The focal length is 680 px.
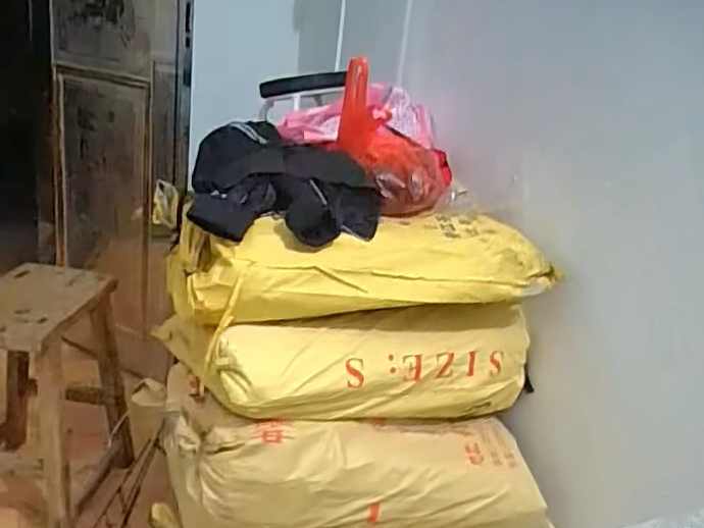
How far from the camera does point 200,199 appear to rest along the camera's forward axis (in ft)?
3.564

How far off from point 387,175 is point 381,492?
54.7cm

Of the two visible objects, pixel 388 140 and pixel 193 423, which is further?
pixel 388 140

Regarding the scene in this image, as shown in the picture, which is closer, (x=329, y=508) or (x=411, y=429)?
(x=329, y=508)

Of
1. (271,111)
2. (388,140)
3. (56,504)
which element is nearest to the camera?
(388,140)

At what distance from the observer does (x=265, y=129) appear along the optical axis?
4.184ft

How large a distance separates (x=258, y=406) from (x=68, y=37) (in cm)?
209.8

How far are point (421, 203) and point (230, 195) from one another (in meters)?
0.358

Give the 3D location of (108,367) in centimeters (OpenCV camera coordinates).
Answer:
(-85.0, 36.2, 237.2)

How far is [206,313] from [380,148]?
0.483 m

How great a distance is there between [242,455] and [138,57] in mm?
1502

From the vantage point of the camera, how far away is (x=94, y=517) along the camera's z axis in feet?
5.441

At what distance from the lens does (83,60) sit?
7.839ft

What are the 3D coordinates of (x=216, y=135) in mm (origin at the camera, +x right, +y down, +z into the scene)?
(-252, -241, 1268)

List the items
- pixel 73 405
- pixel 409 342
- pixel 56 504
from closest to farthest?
pixel 409 342, pixel 56 504, pixel 73 405

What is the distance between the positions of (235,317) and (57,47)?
2.037m

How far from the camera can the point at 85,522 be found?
5.430ft

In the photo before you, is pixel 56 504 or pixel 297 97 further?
pixel 297 97

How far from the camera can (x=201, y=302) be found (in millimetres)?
1062

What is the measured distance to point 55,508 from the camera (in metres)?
1.491

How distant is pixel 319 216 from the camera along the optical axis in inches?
44.03

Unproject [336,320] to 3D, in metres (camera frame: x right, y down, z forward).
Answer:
(-0.027, 0.095, 1.142)

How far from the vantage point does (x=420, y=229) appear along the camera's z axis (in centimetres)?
124.6
